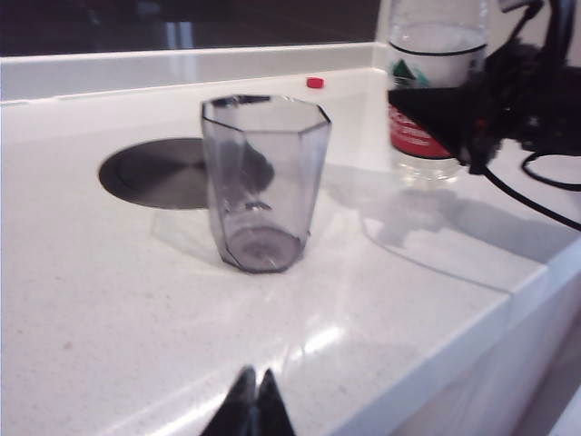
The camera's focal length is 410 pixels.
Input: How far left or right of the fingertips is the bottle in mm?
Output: 111 mm to the right or so.
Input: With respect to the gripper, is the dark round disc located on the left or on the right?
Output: Left, no doubt.
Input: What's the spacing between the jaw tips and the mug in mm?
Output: I'd put it at 166 mm.
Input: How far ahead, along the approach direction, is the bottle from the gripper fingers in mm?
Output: About 272 mm.
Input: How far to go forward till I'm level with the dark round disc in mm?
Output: About 308 mm, forward only.
